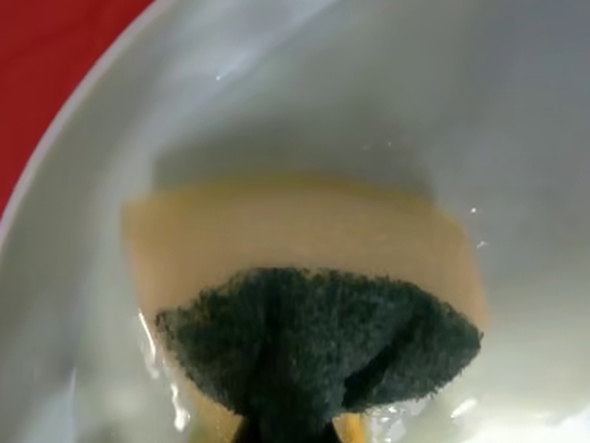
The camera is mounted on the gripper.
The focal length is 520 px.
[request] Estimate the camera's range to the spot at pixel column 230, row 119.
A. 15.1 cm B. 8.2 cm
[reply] B. 8.2 cm
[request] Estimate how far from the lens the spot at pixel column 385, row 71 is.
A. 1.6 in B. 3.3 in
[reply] B. 3.3 in
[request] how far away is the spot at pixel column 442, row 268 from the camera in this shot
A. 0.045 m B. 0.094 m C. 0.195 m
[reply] B. 0.094 m
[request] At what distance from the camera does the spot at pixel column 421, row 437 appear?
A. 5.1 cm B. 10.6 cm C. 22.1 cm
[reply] B. 10.6 cm
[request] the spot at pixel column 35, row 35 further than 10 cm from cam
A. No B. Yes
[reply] A. No
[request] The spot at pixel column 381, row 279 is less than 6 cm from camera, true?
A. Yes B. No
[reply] B. No
